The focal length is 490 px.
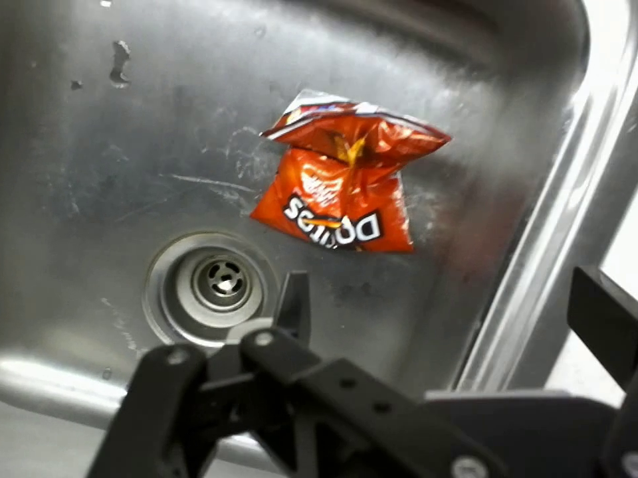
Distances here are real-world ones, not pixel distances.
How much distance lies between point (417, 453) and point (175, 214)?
1.192 feet

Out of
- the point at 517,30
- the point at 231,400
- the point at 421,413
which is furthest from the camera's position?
the point at 517,30

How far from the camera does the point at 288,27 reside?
0.366m

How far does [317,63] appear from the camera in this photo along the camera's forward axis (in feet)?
1.212

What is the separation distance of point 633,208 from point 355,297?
0.666 ft

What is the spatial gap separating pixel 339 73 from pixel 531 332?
22.9 cm

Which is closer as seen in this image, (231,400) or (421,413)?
(421,413)

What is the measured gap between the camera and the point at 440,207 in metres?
0.369

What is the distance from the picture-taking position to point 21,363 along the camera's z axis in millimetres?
430

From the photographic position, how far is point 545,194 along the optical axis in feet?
0.936

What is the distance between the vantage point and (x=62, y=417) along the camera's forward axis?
41.7 centimetres

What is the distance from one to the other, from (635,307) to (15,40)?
425mm

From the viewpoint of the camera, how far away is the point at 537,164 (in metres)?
0.296

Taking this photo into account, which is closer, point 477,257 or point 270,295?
point 477,257

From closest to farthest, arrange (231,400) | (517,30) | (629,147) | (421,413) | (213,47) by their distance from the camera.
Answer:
1. (421,413)
2. (231,400)
3. (629,147)
4. (517,30)
5. (213,47)

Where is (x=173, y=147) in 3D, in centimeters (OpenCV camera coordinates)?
(-11.5, -7.2, 39.4)

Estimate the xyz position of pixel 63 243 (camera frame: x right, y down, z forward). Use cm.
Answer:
(-21.0, 0.4, 41.6)

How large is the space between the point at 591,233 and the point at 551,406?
0.712 ft

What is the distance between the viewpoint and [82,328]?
1.414 feet

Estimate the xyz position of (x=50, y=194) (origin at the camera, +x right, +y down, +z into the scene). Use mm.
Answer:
(-215, -36, 406)

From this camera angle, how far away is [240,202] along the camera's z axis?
399 mm

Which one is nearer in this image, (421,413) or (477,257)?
(421,413)

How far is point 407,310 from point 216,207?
0.576ft
